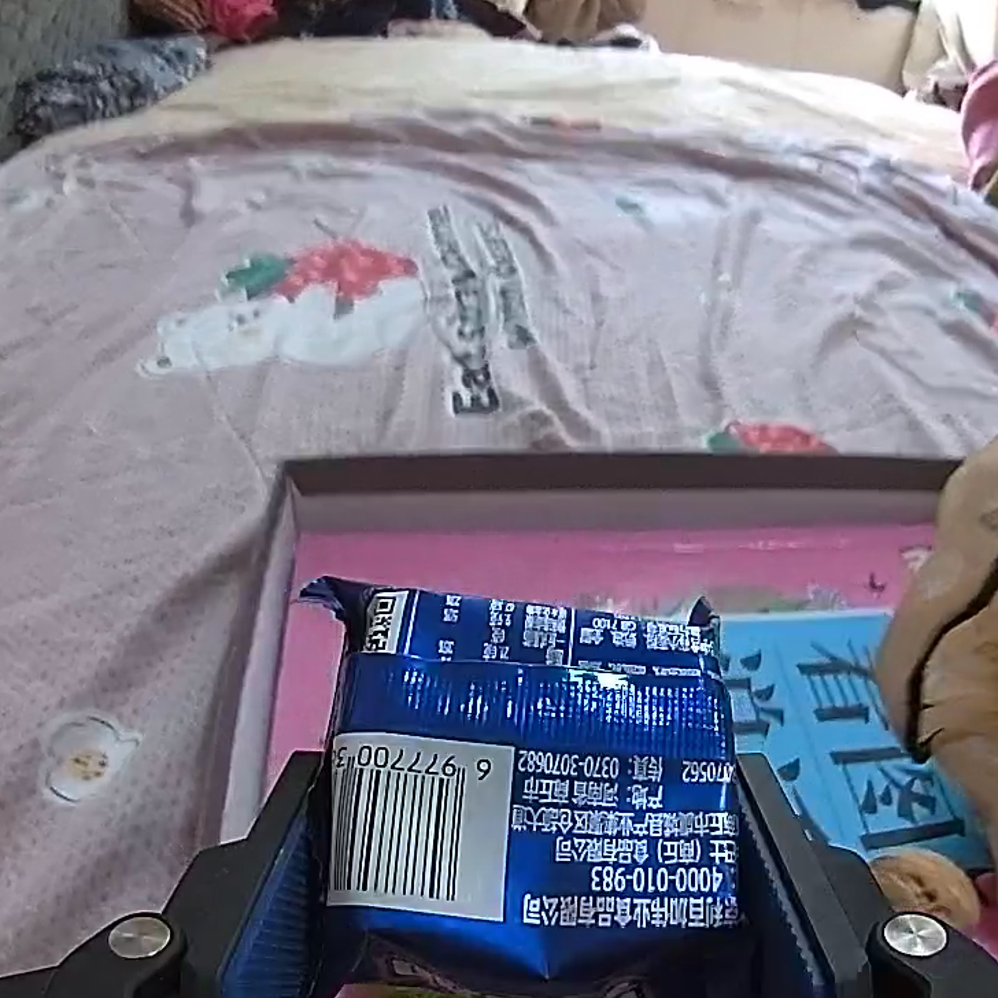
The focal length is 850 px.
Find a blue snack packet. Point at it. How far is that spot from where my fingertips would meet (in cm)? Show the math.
Where the fingertips would meet: at (535, 773), depth: about 13.1 cm
Blue snack packet: at (531, 814), depth: about 9.6 cm
Ahead = object depth - fingertip depth = 9.6 - 13.1 = -3.5 cm
Right of the fingertips: about 0.0 cm
Down from the fingertips: about -0.4 cm
Straight-line distance = sqrt(ahead^2 + right^2 + down^2) = sqrt((-3.5)^2 + 0.0^2 + (-0.4)^2) = 3.5 cm
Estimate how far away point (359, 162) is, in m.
0.647
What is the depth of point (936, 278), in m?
0.537
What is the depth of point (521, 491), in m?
0.319
